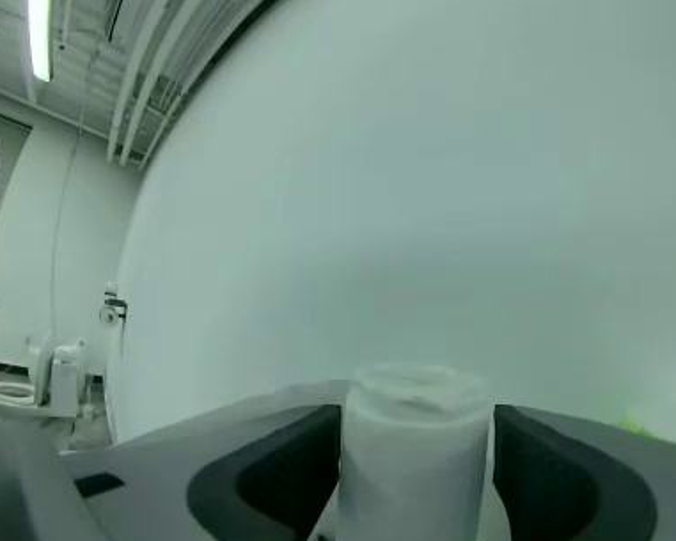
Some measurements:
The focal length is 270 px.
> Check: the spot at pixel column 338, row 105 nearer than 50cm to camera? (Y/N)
Y.
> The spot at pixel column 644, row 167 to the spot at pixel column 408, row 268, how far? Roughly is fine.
Approximately 16cm.
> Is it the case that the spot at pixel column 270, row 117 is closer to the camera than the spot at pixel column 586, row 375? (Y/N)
N.
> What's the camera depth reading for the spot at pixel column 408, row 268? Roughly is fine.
Approximately 17cm.
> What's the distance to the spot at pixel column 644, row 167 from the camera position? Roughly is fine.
Approximately 8cm.
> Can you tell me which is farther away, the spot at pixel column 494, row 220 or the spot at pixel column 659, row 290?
The spot at pixel column 494, row 220.
